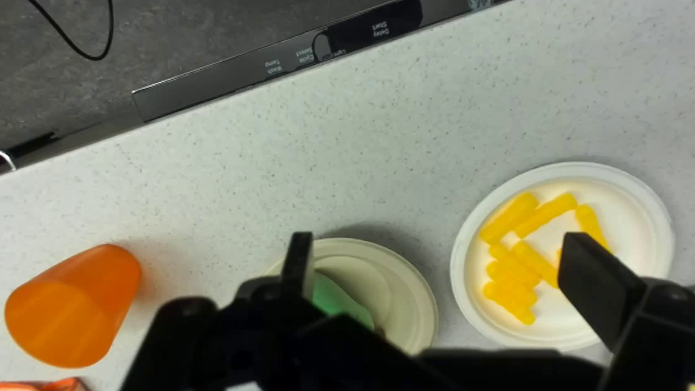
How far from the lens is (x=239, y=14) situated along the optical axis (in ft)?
3.88

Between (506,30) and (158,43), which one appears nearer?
(506,30)

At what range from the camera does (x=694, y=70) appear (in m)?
0.34

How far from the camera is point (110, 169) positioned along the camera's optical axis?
1.236ft

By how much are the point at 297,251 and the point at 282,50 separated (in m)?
0.30

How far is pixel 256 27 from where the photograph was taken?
1192 millimetres

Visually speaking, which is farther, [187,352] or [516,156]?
[516,156]

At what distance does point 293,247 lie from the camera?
0.469 feet

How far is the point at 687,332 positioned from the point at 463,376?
47 mm

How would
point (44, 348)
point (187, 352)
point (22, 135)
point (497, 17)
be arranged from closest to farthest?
point (187, 352) → point (497, 17) → point (44, 348) → point (22, 135)

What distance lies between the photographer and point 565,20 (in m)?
0.33

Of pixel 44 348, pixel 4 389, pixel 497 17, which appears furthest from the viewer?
pixel 4 389

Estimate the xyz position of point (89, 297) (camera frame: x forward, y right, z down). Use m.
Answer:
(0.331, -0.187, 0.074)

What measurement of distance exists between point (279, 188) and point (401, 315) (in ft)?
0.50

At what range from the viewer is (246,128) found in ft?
1.19

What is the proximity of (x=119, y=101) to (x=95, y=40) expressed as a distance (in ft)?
0.55

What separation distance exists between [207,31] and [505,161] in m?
1.06

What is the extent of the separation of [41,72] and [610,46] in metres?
1.42

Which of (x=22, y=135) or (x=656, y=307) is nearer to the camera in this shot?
(x=656, y=307)

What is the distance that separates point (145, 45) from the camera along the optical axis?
4.024ft

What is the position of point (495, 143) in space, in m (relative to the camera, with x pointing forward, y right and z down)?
(0.359, 0.116, -0.041)

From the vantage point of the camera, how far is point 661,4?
0.32 m

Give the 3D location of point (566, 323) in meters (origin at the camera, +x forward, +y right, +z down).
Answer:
(0.408, 0.195, 0.113)
